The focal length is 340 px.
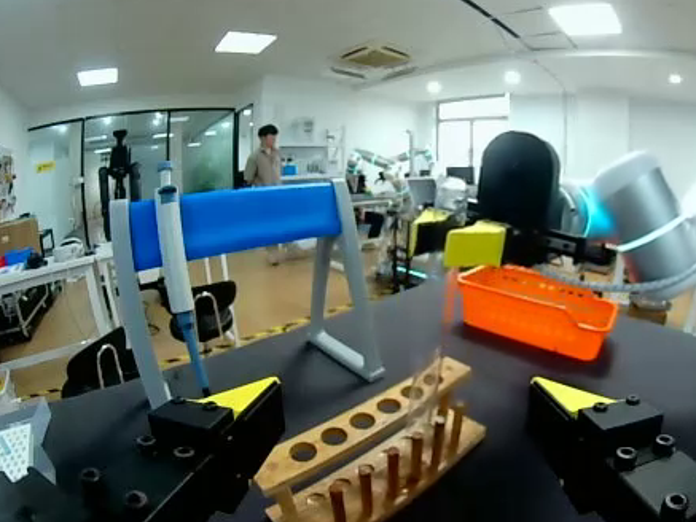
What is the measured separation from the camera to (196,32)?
269.3 centimetres

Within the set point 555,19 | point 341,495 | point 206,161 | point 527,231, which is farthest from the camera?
point 206,161

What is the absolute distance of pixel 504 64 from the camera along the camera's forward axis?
11.296 feet

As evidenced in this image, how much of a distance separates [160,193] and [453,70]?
4752 mm

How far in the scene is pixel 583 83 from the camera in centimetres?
346.1

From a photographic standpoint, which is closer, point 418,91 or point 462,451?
point 462,451

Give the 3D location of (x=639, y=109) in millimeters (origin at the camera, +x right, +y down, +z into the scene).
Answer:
(4026, -2235, 3100)

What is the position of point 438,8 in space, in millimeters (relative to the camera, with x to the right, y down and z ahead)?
(728, -2345, 2406)

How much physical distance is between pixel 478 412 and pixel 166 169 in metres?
0.445

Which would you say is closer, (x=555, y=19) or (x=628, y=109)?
(x=555, y=19)

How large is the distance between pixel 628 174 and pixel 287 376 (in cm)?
51.8

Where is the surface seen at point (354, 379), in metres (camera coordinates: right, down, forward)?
(0.006, 0.168, 0.461)

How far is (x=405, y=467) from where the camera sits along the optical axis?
0.280 meters

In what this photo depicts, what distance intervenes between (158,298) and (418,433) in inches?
129.67

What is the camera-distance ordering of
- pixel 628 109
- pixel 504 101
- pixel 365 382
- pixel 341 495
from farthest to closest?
pixel 504 101 > pixel 628 109 > pixel 365 382 > pixel 341 495

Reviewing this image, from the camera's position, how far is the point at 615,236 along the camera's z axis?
0.992ft

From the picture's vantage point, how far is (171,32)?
2556 millimetres

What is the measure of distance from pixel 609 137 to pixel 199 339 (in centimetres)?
536.1

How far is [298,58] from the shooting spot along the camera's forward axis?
3.865m

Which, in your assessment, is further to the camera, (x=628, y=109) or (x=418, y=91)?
(x=418, y=91)

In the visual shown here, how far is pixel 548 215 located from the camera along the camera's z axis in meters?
0.236

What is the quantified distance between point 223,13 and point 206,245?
327.7 centimetres

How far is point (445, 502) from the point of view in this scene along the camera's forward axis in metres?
0.247
